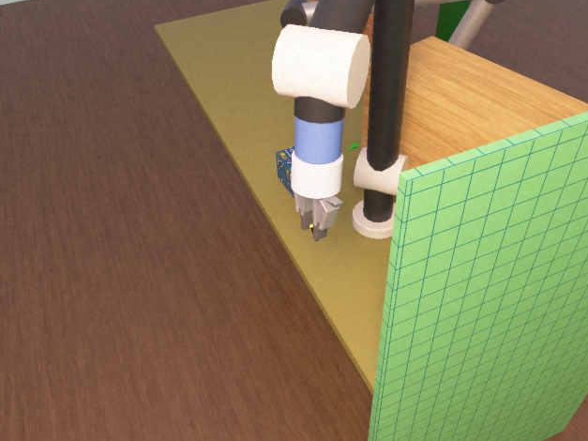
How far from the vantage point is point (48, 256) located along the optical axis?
2.50 metres

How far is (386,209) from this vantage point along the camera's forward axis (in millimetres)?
1378

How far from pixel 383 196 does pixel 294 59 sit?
67.3 centimetres

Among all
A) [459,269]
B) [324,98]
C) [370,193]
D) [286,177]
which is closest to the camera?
[324,98]

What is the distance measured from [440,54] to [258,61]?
3.019 ft

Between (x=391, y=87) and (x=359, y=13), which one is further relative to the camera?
(x=391, y=87)

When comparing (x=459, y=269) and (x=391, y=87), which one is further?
(x=391, y=87)

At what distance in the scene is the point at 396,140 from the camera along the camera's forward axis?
1.23 m

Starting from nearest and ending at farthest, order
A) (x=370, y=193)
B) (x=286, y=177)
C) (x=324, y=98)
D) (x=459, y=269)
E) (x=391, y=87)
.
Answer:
(x=324, y=98) < (x=459, y=269) < (x=391, y=87) < (x=370, y=193) < (x=286, y=177)

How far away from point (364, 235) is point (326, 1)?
75.6 cm

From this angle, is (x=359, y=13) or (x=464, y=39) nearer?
(x=359, y=13)

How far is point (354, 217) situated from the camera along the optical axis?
56.18 inches

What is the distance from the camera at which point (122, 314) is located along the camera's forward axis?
2237 millimetres

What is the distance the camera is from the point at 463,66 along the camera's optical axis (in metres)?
1.37

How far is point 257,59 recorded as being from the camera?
2.16 meters

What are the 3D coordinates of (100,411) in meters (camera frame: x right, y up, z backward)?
(-0.692, -0.684, -1.928)

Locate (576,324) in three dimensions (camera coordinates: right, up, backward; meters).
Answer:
(0.641, -0.235, -1.240)

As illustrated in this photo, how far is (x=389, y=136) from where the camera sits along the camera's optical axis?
121.5 centimetres

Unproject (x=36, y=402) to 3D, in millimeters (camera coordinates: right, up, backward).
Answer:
(-942, -667, -1962)

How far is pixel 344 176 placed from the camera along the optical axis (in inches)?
63.03

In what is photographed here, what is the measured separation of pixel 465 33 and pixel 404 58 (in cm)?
60.6

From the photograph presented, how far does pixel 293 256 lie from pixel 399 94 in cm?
48.6

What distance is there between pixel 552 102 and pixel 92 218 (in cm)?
216.4
